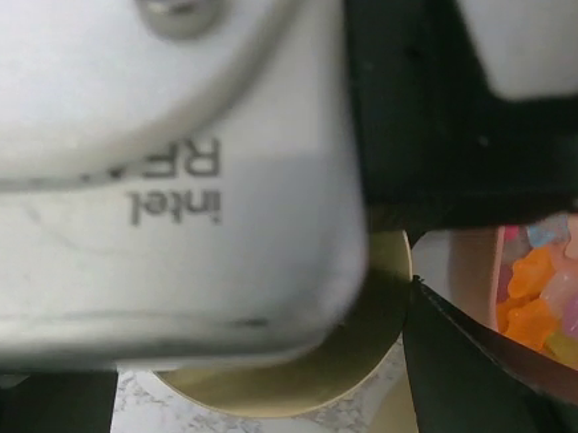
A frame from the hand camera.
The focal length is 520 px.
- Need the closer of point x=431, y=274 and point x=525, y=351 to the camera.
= point x=525, y=351
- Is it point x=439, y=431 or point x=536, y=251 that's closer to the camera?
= point x=439, y=431
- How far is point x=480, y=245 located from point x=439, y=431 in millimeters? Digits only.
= 83
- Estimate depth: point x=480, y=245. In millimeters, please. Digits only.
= 178
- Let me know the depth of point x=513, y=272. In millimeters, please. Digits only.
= 198
